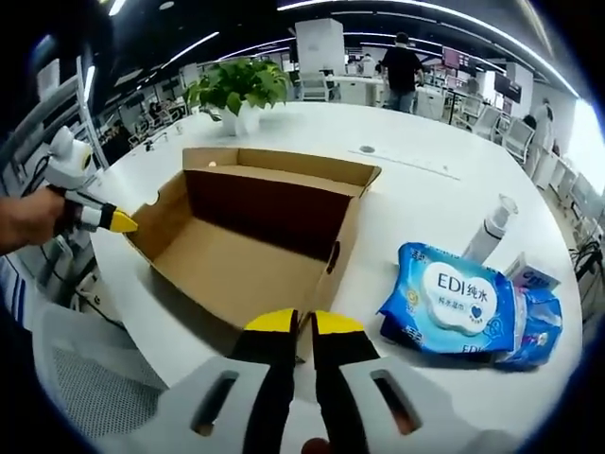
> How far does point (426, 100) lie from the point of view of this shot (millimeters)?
1993
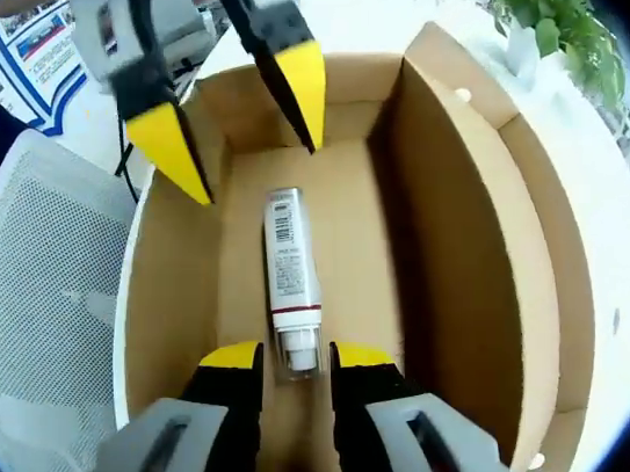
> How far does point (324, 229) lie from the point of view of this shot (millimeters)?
179
